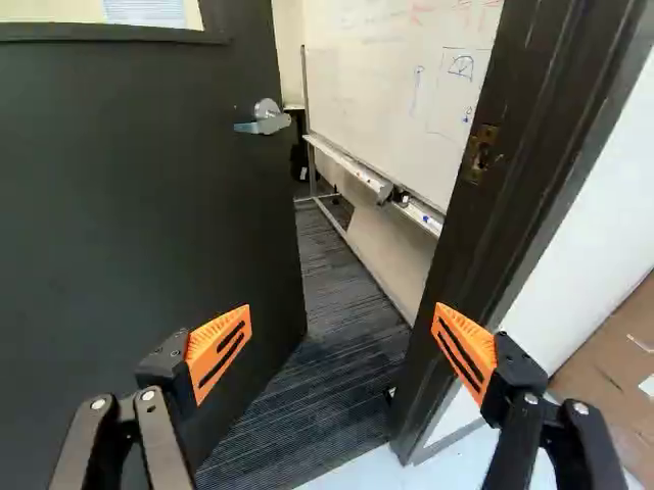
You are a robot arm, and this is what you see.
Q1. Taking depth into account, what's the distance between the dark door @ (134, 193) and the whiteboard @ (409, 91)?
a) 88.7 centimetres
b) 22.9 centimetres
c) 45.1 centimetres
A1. a

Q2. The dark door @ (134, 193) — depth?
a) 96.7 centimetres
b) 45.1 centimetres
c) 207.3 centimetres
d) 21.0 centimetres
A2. b

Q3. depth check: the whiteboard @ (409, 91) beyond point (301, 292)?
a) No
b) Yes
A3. a

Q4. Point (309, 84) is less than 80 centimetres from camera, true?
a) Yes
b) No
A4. b

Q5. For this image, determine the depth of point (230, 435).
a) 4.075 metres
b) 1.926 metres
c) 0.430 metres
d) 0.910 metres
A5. d

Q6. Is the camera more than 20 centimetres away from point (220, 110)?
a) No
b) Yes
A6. b

